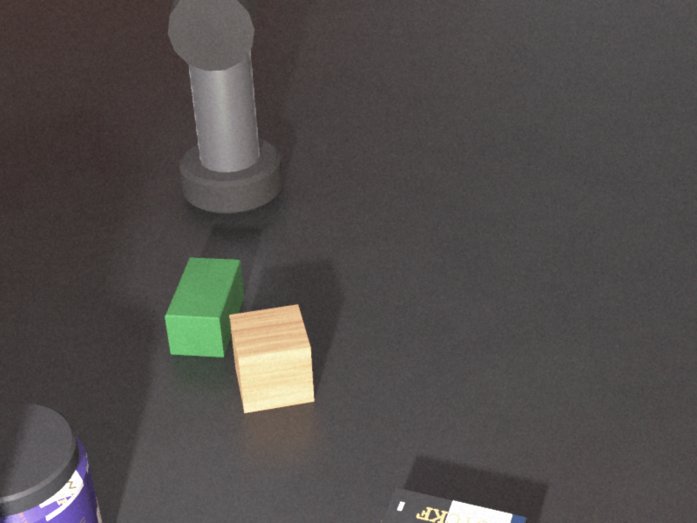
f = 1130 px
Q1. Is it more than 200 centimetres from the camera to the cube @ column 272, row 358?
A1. no

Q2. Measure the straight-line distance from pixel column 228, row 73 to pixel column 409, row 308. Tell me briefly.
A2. I get 26.0 centimetres.

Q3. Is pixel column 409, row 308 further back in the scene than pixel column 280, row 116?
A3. no

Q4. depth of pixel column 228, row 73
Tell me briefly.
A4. Close to 97.9 centimetres.

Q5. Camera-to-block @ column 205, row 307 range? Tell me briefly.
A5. The block @ column 205, row 307 sits about 86.0 centimetres away.

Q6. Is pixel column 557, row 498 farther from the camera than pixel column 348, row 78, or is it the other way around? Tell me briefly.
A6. Pixel column 348, row 78 is farther.

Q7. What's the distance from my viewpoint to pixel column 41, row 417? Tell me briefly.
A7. Pixel column 41, row 417 sits about 67.5 centimetres away.

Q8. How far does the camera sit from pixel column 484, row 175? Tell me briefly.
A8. I'd say 108.2 centimetres.

